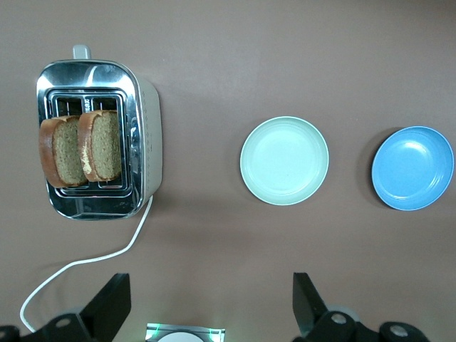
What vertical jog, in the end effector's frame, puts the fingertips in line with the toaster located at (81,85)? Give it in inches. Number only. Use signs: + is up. 6.8
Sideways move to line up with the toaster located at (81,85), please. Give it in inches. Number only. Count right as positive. -8.2
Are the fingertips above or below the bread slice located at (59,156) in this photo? Below
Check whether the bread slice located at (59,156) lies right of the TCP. No
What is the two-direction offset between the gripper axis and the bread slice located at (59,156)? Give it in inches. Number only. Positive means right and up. (-9.1, 2.7)
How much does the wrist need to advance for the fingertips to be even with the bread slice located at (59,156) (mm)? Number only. 229
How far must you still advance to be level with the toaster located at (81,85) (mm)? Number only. 255
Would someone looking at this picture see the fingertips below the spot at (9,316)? No
